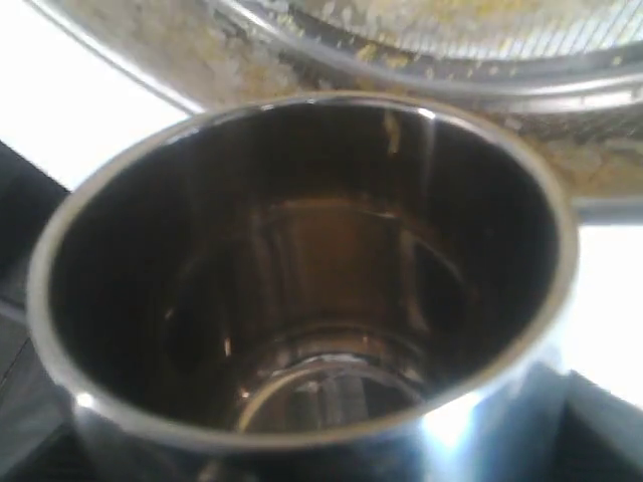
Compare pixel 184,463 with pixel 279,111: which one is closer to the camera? pixel 184,463
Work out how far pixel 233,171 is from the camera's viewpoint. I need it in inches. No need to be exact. ~5 inches
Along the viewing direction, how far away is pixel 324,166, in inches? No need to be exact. ~5 inches
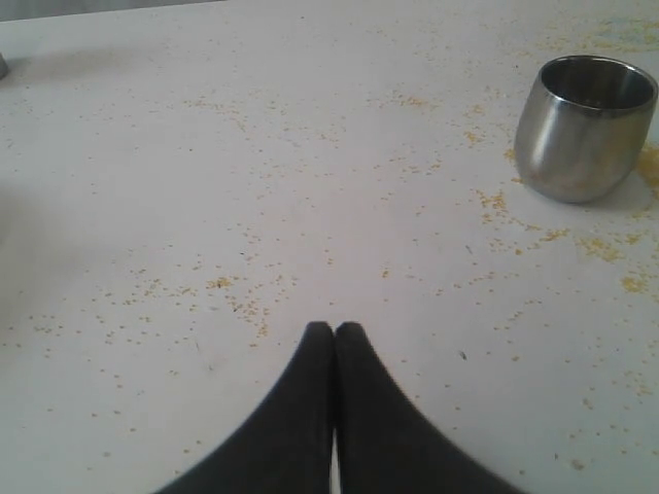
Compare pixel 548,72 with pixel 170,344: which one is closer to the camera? pixel 170,344
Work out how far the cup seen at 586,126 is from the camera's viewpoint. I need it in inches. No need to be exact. ~12 inches
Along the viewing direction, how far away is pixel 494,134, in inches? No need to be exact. ~16 inches
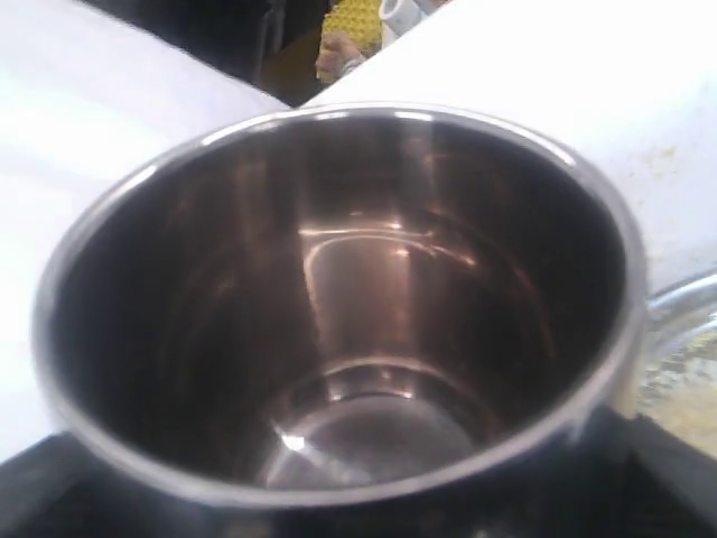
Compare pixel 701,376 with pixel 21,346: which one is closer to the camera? pixel 701,376
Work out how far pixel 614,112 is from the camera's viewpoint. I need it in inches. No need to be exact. ~14 inches
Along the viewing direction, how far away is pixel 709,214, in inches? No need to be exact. ~11 inches
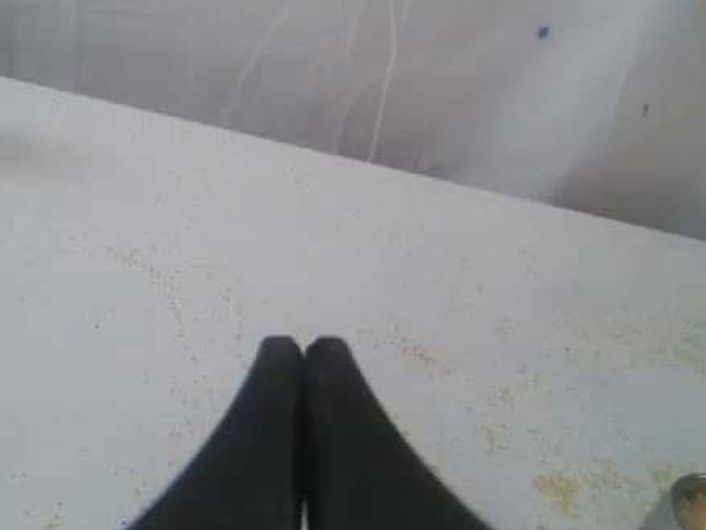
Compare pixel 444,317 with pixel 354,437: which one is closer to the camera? pixel 354,437
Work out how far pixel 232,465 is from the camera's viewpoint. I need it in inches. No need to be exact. ~3 inches
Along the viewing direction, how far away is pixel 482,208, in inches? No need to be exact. ~28 inches
